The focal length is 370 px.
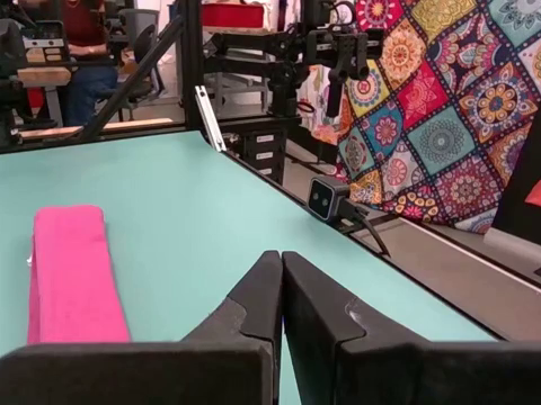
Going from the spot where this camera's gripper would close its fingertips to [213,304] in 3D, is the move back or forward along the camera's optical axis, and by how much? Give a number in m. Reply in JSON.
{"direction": "forward", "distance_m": 0.232}

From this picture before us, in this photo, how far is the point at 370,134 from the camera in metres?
1.545

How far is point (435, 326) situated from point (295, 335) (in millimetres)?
299

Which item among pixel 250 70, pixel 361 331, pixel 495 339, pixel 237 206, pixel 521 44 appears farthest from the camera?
pixel 521 44

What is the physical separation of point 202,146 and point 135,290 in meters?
0.416

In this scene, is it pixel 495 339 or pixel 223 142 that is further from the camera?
pixel 223 142

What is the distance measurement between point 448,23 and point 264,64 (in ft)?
2.980

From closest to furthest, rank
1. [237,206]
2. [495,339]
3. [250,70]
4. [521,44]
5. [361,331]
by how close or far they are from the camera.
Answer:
[361,331] → [495,339] → [237,206] → [250,70] → [521,44]

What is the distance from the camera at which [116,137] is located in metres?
0.712

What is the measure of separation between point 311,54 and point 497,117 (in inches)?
36.64

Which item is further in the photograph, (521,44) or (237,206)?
(521,44)

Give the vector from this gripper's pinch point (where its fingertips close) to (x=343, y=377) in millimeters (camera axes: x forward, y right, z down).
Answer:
(-52, 9, 7)

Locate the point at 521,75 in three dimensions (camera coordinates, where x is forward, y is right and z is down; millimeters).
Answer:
(1225, 805, -409)

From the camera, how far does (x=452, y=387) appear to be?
0.123 feet

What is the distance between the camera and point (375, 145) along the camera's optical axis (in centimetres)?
154.2

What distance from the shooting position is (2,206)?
45.9 cm

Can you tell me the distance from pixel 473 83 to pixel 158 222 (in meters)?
1.265

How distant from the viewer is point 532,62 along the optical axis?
1.202 meters

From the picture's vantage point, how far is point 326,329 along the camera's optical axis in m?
0.065

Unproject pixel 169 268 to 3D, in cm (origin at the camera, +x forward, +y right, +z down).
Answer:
(38.6, -10.9, 7.1)

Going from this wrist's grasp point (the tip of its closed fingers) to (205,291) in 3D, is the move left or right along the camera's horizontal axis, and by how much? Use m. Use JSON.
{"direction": "left", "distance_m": 0.068}

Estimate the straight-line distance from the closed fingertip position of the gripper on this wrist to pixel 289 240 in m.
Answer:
0.350

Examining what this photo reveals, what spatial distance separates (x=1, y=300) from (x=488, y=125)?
4.775 feet

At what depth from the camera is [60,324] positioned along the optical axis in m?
0.285

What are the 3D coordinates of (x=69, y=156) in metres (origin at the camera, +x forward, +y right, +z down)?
(0.619, -0.355, -0.081)

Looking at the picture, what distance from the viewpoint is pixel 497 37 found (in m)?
1.233

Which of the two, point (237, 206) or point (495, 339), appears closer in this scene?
point (495, 339)
